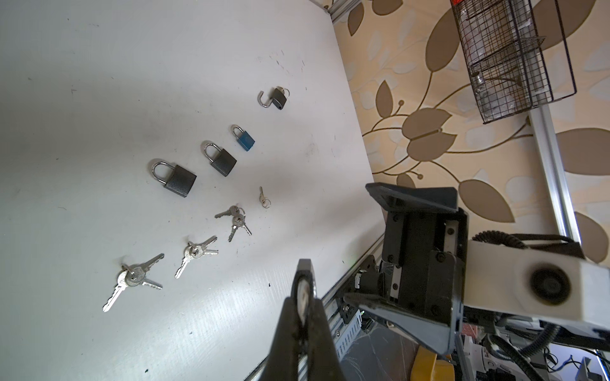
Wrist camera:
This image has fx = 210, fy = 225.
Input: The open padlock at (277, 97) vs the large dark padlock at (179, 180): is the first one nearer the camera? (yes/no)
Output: no
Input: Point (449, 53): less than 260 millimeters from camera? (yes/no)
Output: no
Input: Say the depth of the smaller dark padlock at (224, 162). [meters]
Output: 0.330 meters
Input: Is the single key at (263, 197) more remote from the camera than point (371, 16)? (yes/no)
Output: no
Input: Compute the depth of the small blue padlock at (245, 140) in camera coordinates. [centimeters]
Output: 36.6 centimeters
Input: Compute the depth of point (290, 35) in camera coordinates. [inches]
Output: 20.8 inches
